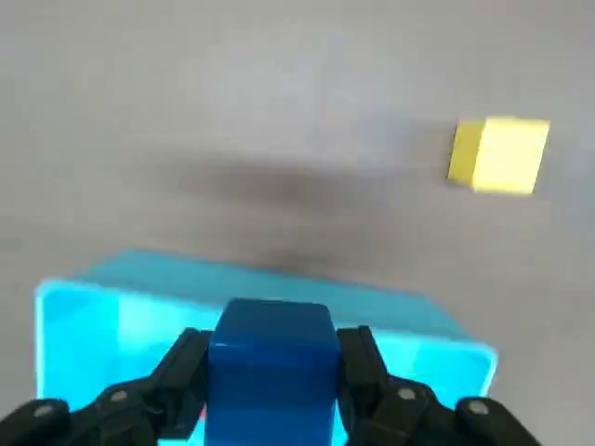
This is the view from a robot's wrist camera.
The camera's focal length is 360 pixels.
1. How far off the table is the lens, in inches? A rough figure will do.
13
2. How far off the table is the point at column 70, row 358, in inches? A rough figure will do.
3
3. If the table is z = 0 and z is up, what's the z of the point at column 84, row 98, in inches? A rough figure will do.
0
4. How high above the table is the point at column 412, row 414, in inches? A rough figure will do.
10
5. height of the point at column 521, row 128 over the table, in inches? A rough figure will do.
2
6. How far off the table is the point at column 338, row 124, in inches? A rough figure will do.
0
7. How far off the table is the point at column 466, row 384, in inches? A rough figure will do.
3
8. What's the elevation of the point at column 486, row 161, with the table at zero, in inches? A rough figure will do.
2
